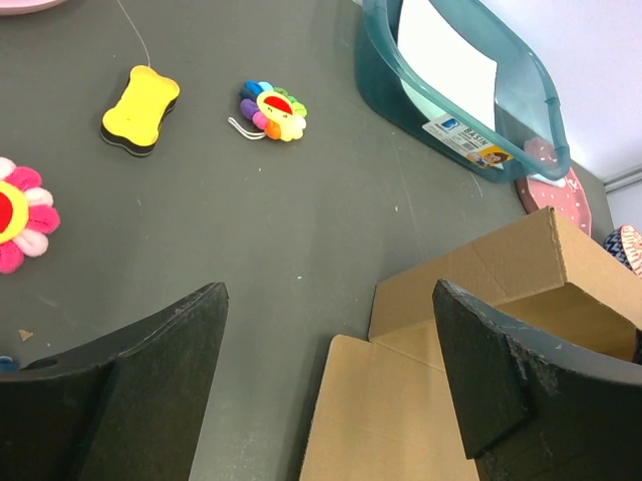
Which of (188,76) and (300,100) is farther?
(300,100)

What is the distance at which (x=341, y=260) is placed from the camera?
1.257ft

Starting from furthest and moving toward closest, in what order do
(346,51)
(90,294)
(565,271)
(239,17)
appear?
(346,51)
(239,17)
(90,294)
(565,271)

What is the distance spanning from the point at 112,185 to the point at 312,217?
17.2 centimetres

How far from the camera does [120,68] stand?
1.053 ft

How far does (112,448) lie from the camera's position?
74 mm

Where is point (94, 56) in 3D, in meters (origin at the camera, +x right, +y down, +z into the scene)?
(-0.187, -0.149, 0.312)

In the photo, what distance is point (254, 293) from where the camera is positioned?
12.70 inches

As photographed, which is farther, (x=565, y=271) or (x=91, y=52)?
(x=91, y=52)

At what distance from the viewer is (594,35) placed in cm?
59.1

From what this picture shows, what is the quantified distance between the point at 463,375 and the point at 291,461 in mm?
232

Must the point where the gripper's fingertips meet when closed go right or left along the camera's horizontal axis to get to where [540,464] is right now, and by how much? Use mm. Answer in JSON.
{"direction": "right", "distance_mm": 40}

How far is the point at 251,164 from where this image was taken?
1.184 feet

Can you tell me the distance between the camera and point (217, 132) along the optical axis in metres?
0.35

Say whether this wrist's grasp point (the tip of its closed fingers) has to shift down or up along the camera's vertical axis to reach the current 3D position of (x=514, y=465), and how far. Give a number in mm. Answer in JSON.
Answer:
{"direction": "down", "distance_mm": 30}

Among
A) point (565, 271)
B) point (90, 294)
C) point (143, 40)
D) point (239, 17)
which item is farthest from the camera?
point (239, 17)

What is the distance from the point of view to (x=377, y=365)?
0.36m

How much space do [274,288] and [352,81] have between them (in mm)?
289

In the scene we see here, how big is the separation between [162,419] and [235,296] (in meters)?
0.22

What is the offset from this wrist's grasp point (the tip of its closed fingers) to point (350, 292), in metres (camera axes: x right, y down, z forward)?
(0.022, 0.030, 0.226)

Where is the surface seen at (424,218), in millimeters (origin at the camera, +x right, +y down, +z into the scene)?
(118, -27, 471)

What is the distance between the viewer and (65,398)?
61 mm

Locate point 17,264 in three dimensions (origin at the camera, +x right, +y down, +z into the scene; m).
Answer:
(-0.185, 0.014, 0.232)

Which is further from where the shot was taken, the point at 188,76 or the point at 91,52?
the point at 188,76

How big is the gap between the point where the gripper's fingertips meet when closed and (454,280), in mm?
184

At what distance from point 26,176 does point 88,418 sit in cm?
24.0

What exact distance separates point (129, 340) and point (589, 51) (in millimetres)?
769
